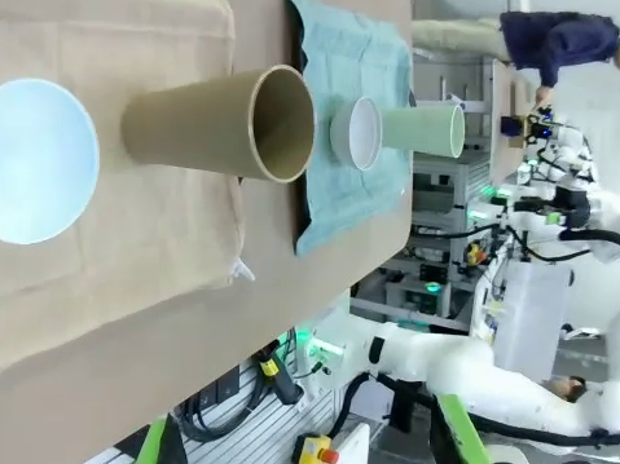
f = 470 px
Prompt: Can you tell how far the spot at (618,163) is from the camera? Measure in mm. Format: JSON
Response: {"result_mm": 3765}

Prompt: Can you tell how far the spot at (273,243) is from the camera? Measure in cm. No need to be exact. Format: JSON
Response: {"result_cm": 63}

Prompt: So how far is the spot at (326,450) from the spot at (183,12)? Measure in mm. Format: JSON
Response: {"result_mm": 996}

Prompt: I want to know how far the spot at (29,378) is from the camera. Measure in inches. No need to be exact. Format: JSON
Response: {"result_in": 14}

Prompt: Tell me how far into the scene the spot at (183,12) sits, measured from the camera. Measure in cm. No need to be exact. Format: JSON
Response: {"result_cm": 41}

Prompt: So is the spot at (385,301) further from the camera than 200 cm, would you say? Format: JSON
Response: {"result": true}

